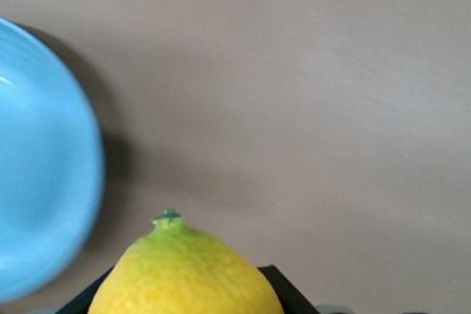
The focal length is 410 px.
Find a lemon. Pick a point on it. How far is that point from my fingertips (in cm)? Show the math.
Where the fingertips would meet: pixel (195, 274), depth ≈ 16.4 cm
Lemon: pixel (183, 308), depth ≈ 10.0 cm
Forward = object depth − fingertip depth = 10.0 − 16.4 = -6.4 cm
Right of the fingertips ≈ 0.1 cm
Down from the fingertips ≈ -1.5 cm
Distance = √(forward² + right² + down²) = √((-6.4)² + 0.1² + (-1.5)²) = 6.6 cm
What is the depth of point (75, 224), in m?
0.272
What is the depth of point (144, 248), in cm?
12.0
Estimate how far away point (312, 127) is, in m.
0.275
